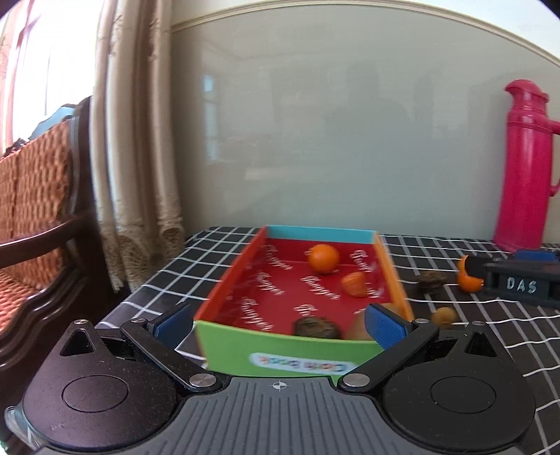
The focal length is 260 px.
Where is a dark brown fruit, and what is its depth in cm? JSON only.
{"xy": [310, 326], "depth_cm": 22.0}
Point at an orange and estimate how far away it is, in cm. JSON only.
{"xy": [323, 258], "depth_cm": 35.2}
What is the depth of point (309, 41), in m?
0.450
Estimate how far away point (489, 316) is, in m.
0.244
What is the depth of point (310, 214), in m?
0.590
